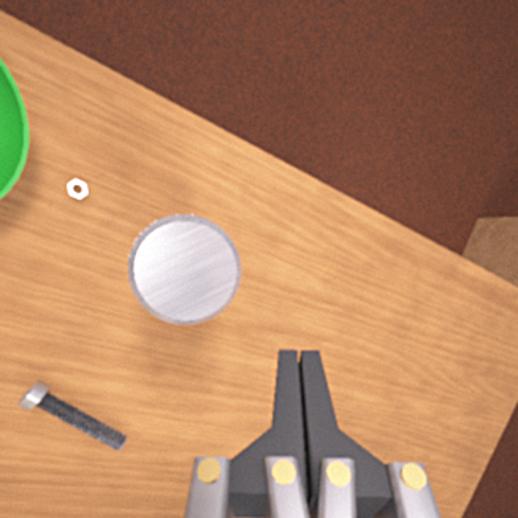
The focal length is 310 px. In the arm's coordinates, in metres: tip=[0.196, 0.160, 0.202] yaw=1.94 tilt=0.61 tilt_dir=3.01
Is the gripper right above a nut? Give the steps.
Nut: pixel (72, 189)
Spot straight below the gripper: (227, 299)
Offset right in the image ≈ -0.104 m
Offset up in the image ≈ 0.071 m
Image right, in the arm's axes = (cos(yaw), sin(yaw)) = (cos(1.94), sin(1.94)) = (-0.361, 0.933)
Image up, in the arm's axes = (-sin(yaw), cos(yaw)) = (-0.933, -0.361)
Move = offset right × image right + offset up × image up = -0.104 × (-0.361, 0.933) + 0.071 × (-0.933, -0.361) = (-0.029, -0.123) m
Target = tip + move = (0.196, 0.160) + (-0.029, -0.123) = (0.167, 0.037) m
Distance to move = √((-0.029)² + (-0.123)²) = 0.126 m
Lined up (within 0.02 m)? 0.126 ≥ 0.02, so no
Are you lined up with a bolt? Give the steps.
Bolt: pixel (72, 415)
Spot straight below the gripper: (227, 299)
Offset right in the image ≈ -0.120 m
Offset up in the image ≈ -0.123 m
Image right, in the arm's axes = (cos(yaw), sin(yaw)) = (cos(1.94), sin(1.94)) = (-0.361, 0.933)
Image up, in the arm's axes = (-sin(yaw), cos(yaw)) = (-0.933, -0.361)
Move = offset right × image right + offset up × image up = -0.120 × (-0.361, 0.933) + (-0.123) × (-0.933, -0.361) = (0.158, -0.068) m
Target = tip + move = (0.196, 0.160) + (0.158, -0.068) = (0.354, 0.092) m
Distance to move = √(0.158² + (-0.068)²) = 0.172 m
Lined up (within 0.02 m)? 0.172 ≥ 0.02, so no
